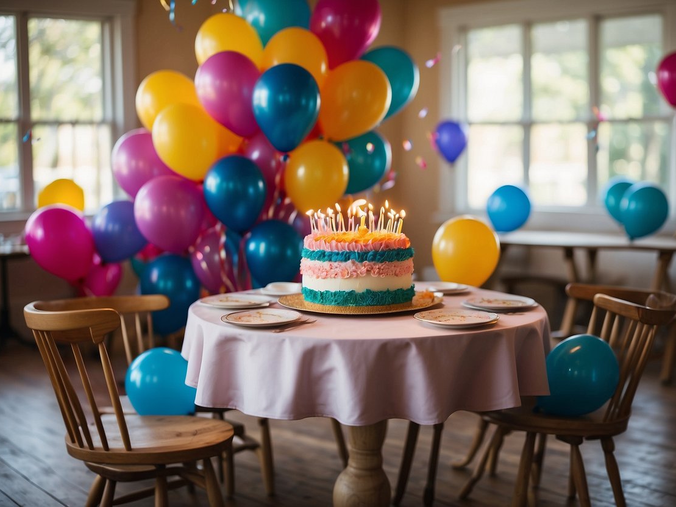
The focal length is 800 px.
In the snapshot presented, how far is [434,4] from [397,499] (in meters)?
4.79

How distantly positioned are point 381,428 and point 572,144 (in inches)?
166

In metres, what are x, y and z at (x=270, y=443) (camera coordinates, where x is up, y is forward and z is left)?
(-0.72, 3.02, 0.26)

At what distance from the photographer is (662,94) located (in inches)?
205

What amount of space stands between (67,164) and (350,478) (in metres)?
4.27

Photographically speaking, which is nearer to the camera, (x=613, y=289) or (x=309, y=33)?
(x=613, y=289)

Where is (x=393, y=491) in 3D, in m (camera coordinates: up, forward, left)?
(-0.89, 3.00, -0.21)

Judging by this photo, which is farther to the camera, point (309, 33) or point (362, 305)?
point (309, 33)

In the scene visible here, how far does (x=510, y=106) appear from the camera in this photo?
21.0 feet

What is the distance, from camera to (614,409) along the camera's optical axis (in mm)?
2444

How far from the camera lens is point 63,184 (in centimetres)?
476

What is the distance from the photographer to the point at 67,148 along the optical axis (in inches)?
234

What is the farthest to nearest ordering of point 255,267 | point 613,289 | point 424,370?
point 255,267, point 613,289, point 424,370

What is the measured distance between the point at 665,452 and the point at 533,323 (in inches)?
59.5

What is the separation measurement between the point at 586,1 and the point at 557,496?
13.5ft

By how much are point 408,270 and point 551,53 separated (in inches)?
166

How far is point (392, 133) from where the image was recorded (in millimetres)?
6906

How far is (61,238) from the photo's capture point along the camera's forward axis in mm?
3976

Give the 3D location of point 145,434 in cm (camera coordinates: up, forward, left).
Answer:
(-52, 232, 55)

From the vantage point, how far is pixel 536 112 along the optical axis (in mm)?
6272

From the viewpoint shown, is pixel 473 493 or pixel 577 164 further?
pixel 577 164

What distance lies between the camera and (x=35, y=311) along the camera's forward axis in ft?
7.27

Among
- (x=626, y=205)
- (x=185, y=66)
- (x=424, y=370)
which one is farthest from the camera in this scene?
(x=185, y=66)
